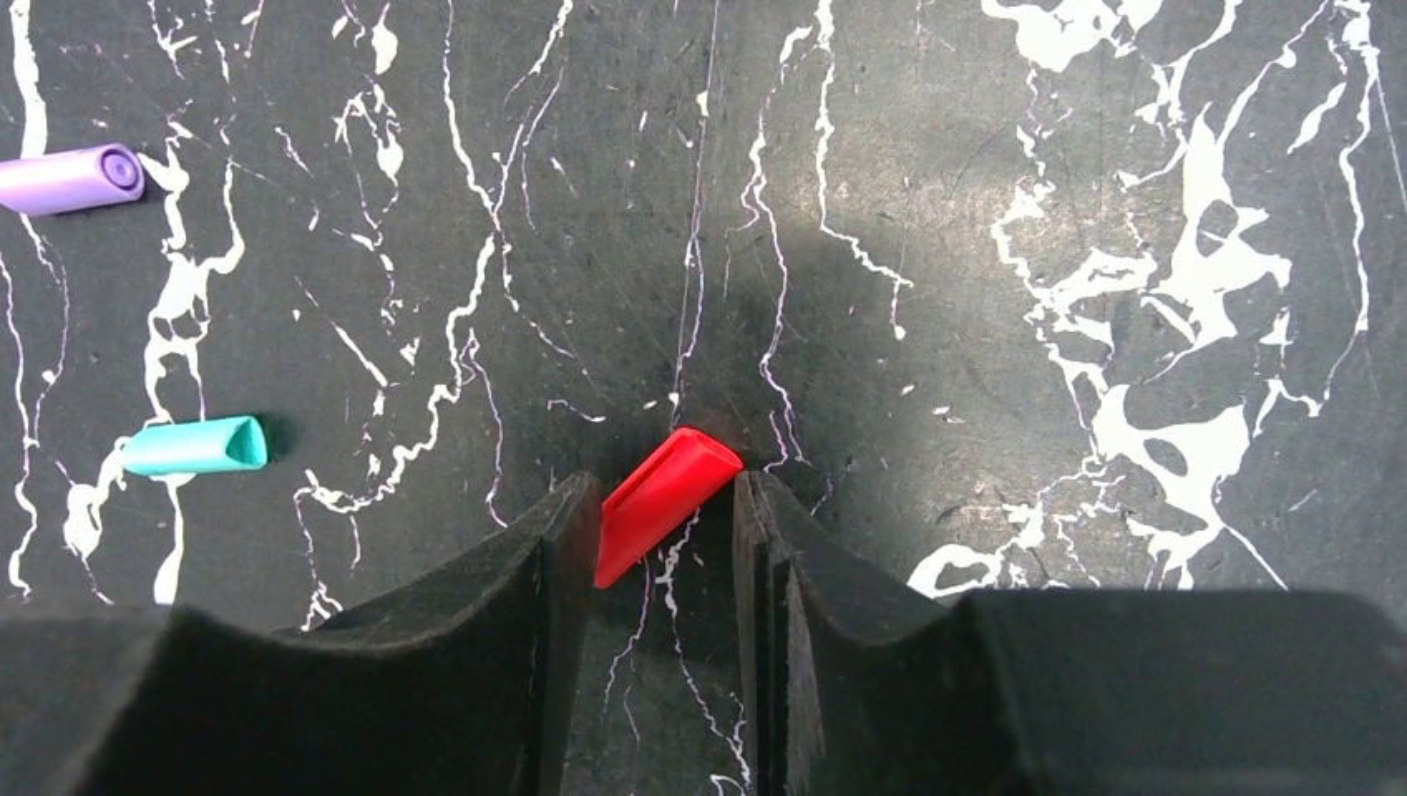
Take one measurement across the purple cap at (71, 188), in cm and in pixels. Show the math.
Actual span ~ 1.2 cm
Endpoints: (66, 153), (75, 210)
Span in the image = sqrt((75 - 66)**2 + (210 - 153)**2) = 58 px
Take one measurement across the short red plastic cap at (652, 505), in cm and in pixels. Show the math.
Actual span ~ 1.4 cm
Endpoints: (627, 477), (673, 528)
Span in the image = sqrt((673 - 627)**2 + (528 - 477)**2) = 69 px
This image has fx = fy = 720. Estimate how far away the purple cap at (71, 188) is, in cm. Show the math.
Depth = focal length * actual span / span in the image = 720 * 1.2 / 58 = 14.9 cm
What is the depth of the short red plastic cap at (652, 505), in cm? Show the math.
Depth = focal length * actual span / span in the image = 720 * 1.4 / 69 = 14.6 cm
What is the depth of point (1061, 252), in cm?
13.3
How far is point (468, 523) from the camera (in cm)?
16.6
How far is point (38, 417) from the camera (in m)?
0.182
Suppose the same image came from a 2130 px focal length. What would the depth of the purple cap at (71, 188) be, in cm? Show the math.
Depth = focal length * actual span / span in the image = 2130 * 1.2 / 58 = 44.1 cm
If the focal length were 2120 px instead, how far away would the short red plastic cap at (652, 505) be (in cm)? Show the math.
Depth = focal length * actual span / span in the image = 2120 * 1.4 / 69 = 43.0 cm
